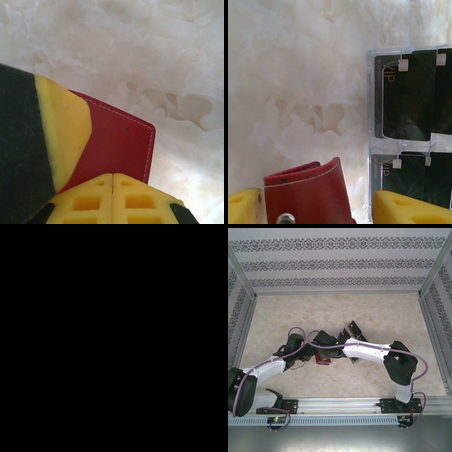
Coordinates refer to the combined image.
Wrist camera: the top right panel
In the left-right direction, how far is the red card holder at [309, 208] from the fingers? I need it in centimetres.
left: 0.4
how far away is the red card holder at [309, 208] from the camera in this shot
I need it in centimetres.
9.3
